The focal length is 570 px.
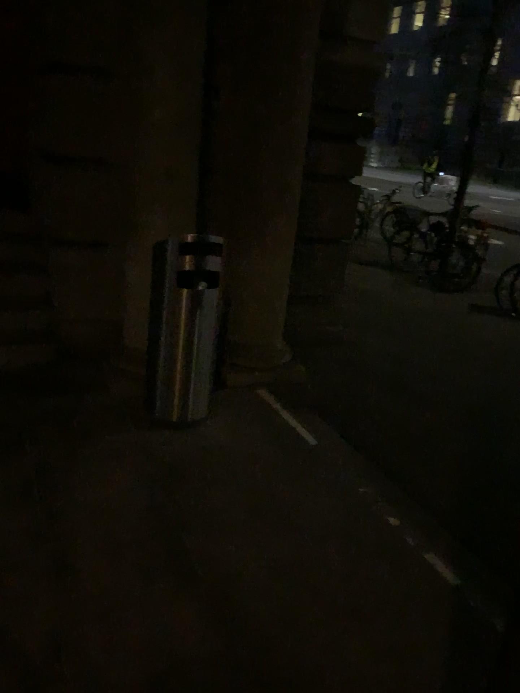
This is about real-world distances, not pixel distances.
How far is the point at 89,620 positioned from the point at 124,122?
2.66 metres

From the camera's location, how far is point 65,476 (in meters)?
2.55

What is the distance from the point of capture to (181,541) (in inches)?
87.8

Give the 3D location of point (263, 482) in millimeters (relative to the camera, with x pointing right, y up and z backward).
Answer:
(17, -673, -2697)

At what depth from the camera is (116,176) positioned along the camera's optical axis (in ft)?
11.9

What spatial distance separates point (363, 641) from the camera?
1.88 m

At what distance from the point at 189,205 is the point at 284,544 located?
6.25 ft

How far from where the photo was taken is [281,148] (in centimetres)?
332

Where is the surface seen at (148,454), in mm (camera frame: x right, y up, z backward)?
(-539, -568, -2807)

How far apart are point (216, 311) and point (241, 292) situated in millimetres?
341

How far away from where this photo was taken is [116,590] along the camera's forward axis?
196 cm

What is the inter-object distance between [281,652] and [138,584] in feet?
1.78

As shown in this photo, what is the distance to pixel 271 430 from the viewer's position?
3.21 m

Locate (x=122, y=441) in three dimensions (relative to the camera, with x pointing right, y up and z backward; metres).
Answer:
(-0.69, -0.52, -2.89)

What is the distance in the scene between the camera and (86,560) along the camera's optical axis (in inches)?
81.7

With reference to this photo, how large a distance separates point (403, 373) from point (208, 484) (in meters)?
2.52

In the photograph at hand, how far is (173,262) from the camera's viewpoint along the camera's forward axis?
278cm

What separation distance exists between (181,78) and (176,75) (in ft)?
0.10
